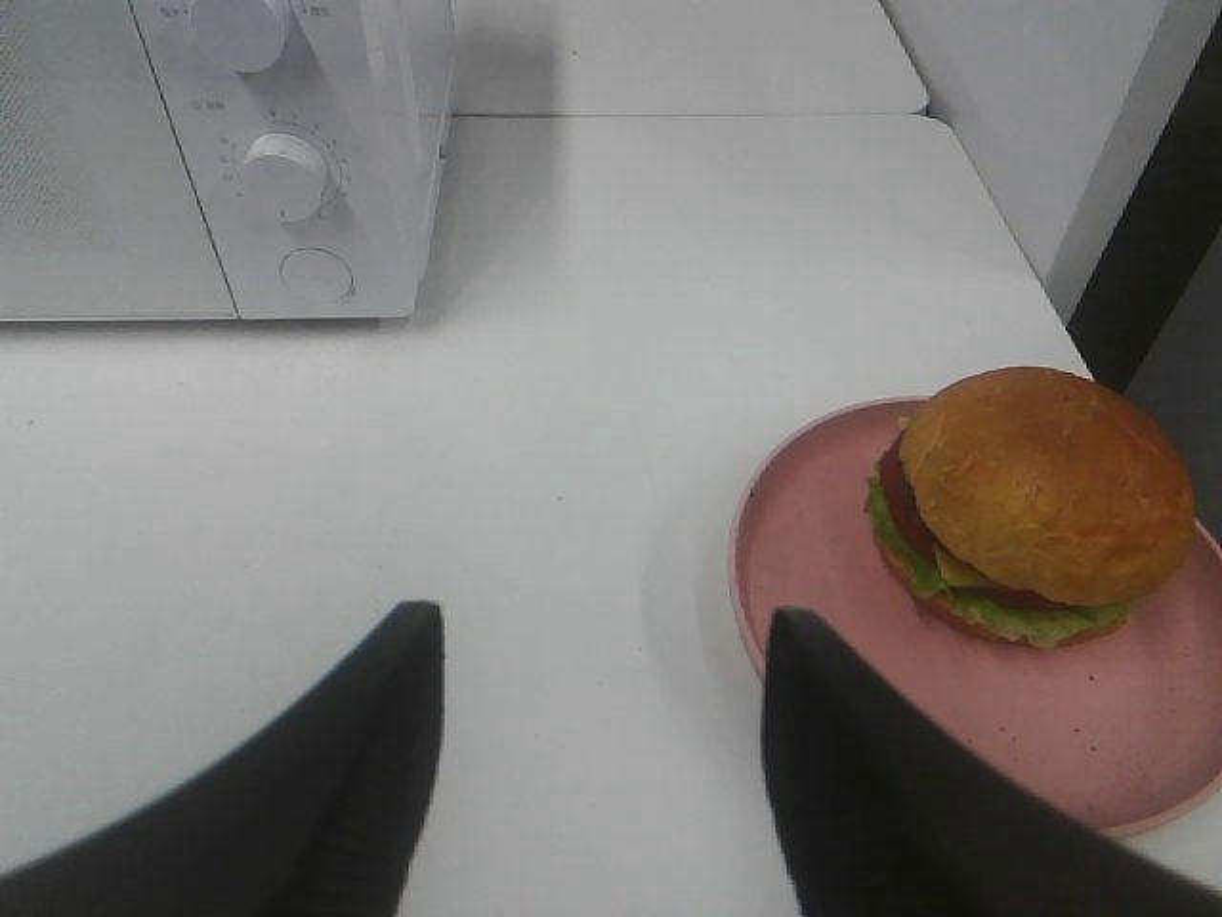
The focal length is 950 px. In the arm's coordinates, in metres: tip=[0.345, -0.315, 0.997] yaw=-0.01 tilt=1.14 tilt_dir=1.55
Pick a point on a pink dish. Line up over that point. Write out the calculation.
Pink dish: at (820, 554)
Spot straight below the gripper: below the image
Offset right in the image ≈ 0.102 m
Offset up in the image ≈ 0.185 m
Image right, in the arm's axes = (cos(yaw), sin(yaw)) = (cos(-0.01), sin(-0.01)) = (1.000, -0.010)
Image up, in the arm's axes = (-sin(yaw), cos(yaw)) = (0.010, 1.000)
Move = offset right · image right + offset up · image up = 0.102 · (1.000, -0.010) + 0.185 · (0.010, 1.000) = (0.104, 0.184) m
Target = tip + move = (0.345, -0.315) + (0.104, 0.184) = (0.449, -0.131) m
Length of the move = √(0.104² + 0.184²) = 0.211 m
Already lined up (within 0.02 m)? 0.211 ≥ 0.02, so no
